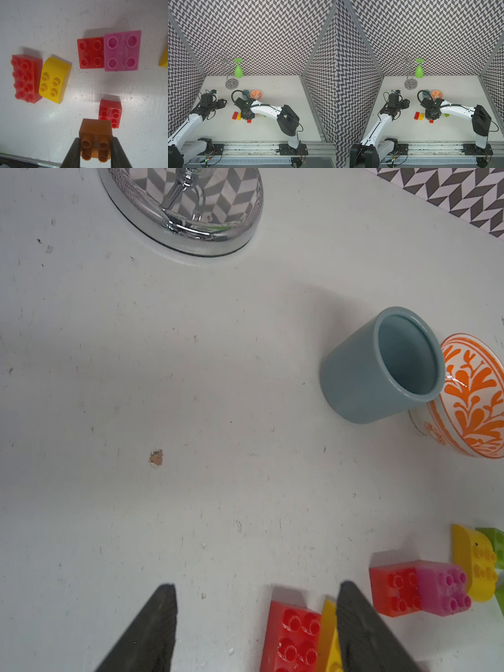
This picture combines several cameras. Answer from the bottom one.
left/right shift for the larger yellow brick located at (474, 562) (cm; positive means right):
21.8
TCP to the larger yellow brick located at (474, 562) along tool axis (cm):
14.3
